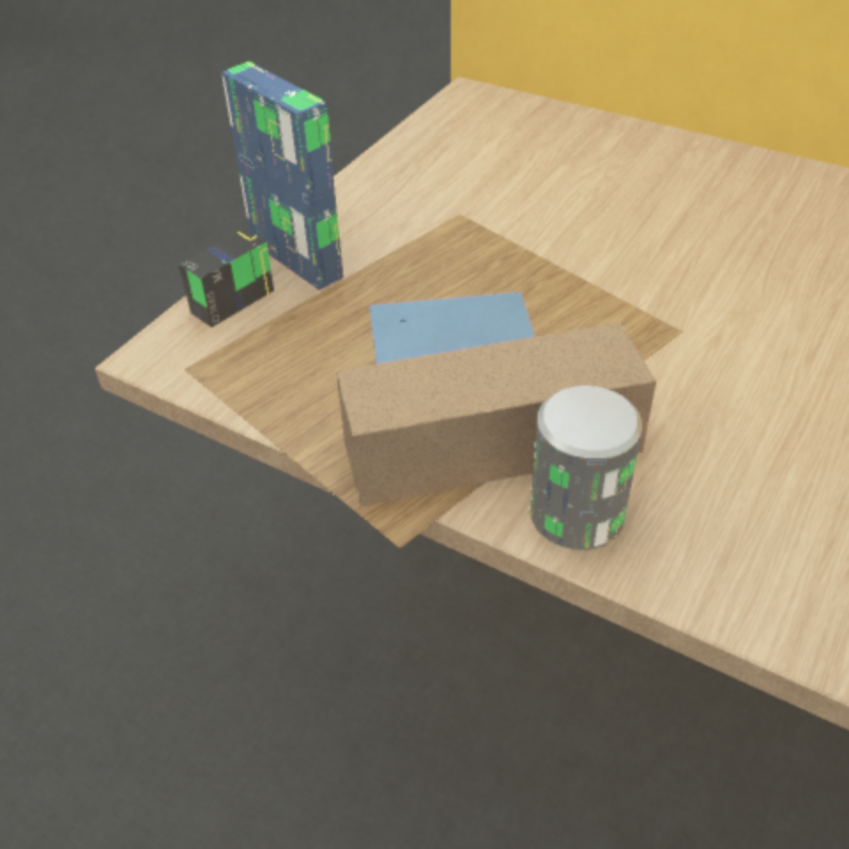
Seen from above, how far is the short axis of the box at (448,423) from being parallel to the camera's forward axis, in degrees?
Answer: ~13°.
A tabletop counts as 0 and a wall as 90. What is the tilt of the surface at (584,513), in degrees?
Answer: ~90°.
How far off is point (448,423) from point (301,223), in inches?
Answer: ~12.6 in.
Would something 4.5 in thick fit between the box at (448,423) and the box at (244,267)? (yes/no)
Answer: Yes.
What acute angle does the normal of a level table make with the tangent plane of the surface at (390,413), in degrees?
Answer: ~90°.
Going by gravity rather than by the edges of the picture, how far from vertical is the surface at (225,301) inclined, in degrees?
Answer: ~0°.
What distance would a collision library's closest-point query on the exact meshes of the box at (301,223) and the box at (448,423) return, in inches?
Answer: ~8.7 in.
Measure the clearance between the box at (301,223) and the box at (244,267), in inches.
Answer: ~1.3 in.
